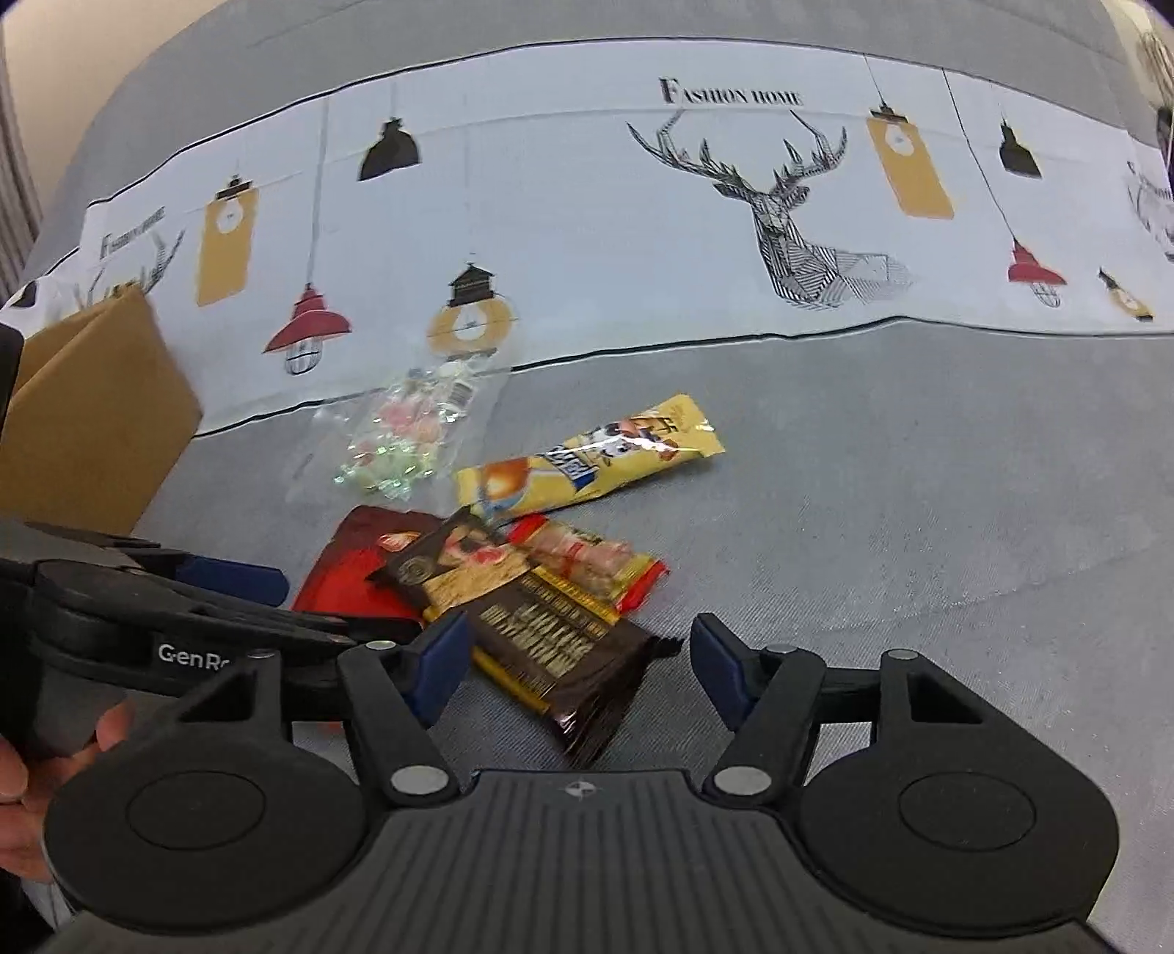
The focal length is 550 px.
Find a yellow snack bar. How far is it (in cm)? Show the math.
Location: (666, 435)
Endpoints: (466, 505), (707, 421)
Size in pixels = √((707 − 466)² + (505 − 421)²) = 255 px
Actual size ≈ 11.7 cm
Distance from the camera = focal length × actual size / size in pixels = 550 × 11.7 / 255 = 25.2 cm
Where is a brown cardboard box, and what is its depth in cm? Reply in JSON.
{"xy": [136, 425], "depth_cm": 29.1}
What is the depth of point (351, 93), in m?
0.37
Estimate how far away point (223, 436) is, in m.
0.34
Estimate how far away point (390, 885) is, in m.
0.04
